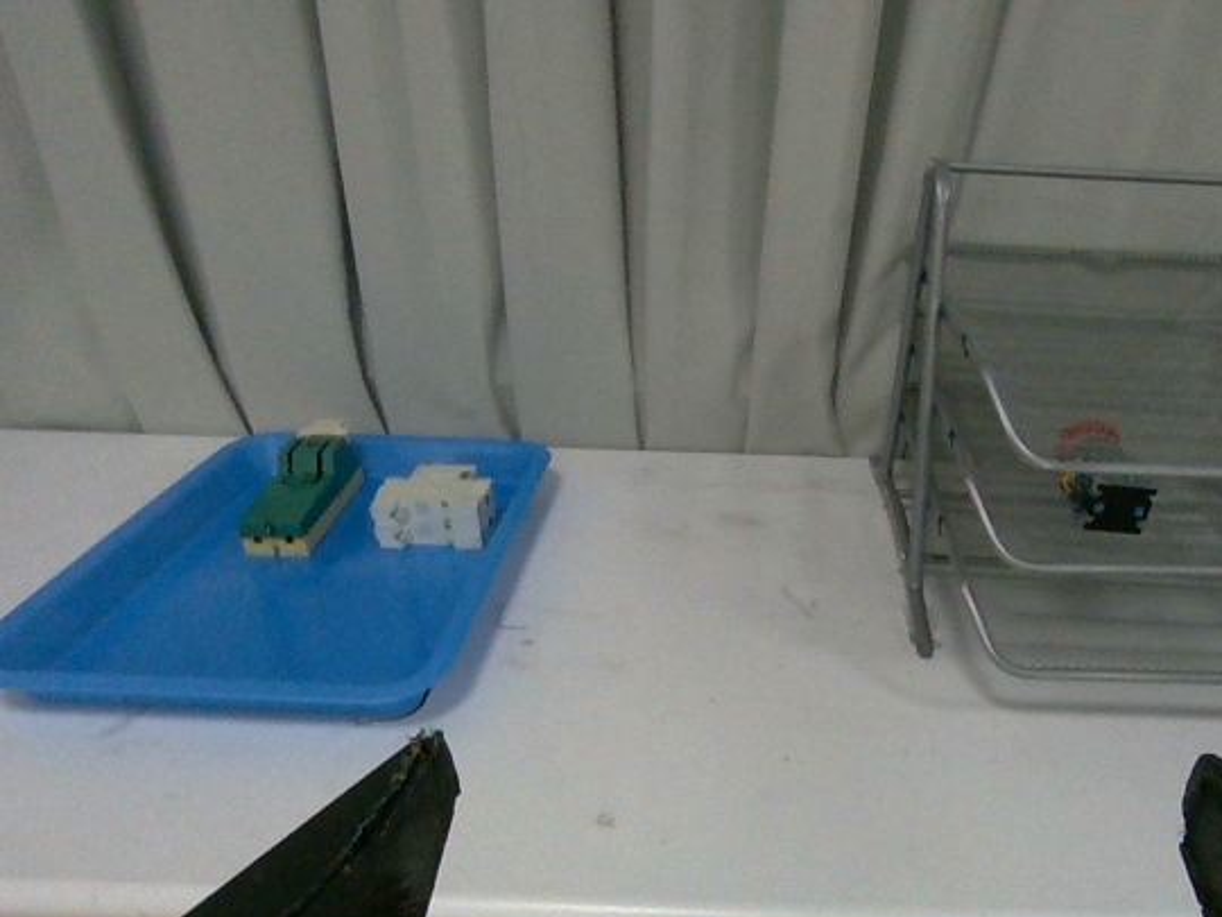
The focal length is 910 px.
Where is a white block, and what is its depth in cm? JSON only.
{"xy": [437, 506], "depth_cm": 62.0}
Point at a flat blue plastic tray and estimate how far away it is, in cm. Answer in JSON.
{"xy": [204, 623], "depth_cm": 55.7}
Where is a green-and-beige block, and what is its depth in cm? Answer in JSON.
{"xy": [302, 490], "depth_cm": 64.0}
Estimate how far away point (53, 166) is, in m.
0.64
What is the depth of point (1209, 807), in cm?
9.4
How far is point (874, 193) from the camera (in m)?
0.64
